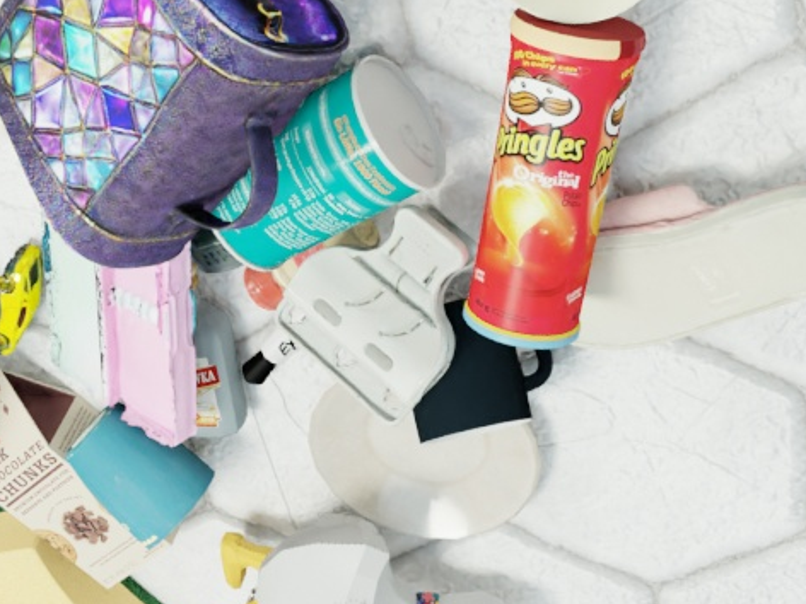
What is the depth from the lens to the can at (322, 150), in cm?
109.1
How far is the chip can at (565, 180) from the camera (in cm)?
103.3
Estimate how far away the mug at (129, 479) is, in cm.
130.4
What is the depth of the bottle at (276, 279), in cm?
117.8
